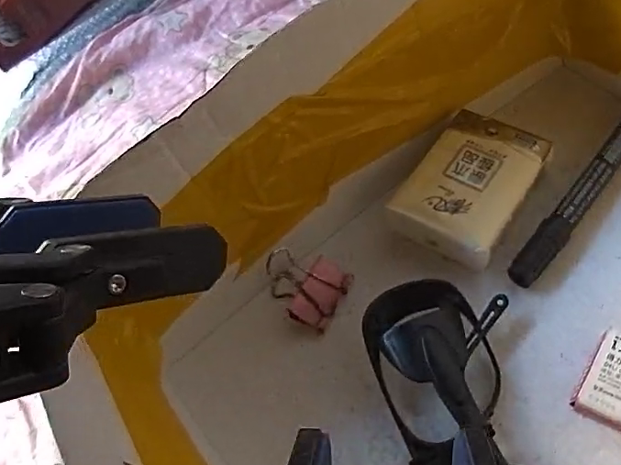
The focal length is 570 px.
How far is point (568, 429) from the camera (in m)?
0.23
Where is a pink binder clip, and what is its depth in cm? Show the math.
Pixel: (312, 290)
Edge pixels: (266, 264), (338, 305)
Size in the image = sqrt((338 - 266)^2 + (305 - 264)^2) = 83 px
Actual size: about 4.4 cm
Distance = focal length * actual size / size in the image = 570 * 4.4 / 83 = 30.2 cm
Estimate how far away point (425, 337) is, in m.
0.23
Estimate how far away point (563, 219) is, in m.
0.26
